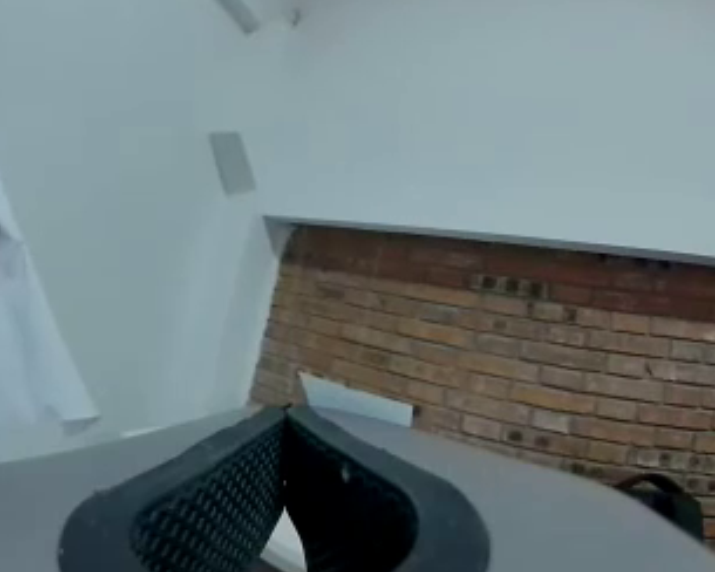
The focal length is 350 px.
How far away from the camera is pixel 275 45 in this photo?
120.6 centimetres

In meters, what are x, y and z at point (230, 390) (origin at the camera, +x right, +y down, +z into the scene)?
(-0.431, 0.377, 1.182)

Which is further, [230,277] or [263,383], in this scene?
[263,383]

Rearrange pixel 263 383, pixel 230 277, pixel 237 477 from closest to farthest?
pixel 237 477 < pixel 230 277 < pixel 263 383

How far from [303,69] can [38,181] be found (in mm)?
1063

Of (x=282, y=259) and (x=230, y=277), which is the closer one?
(x=230, y=277)

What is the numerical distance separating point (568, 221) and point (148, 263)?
1.154m

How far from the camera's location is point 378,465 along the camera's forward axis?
0.078m

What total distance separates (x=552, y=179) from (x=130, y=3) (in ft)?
4.182

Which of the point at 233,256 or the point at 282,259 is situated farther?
the point at 282,259

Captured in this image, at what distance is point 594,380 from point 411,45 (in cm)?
119.0

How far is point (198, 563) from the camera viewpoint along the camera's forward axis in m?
0.072

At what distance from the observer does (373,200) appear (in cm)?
106.3

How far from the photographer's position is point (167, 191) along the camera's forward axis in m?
0.938

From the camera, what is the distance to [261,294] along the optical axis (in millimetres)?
1259

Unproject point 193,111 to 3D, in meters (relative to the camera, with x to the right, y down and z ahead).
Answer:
(-0.516, -0.564, 0.968)

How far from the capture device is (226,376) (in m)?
1.152

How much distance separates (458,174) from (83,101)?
104.2cm

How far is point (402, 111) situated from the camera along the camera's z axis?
107.1 cm

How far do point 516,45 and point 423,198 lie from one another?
60.0cm

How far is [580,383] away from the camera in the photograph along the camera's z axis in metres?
0.930

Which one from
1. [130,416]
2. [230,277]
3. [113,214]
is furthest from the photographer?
[230,277]

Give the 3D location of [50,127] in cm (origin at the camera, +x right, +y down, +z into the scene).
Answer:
(-71.6, -36.5, 58.4)
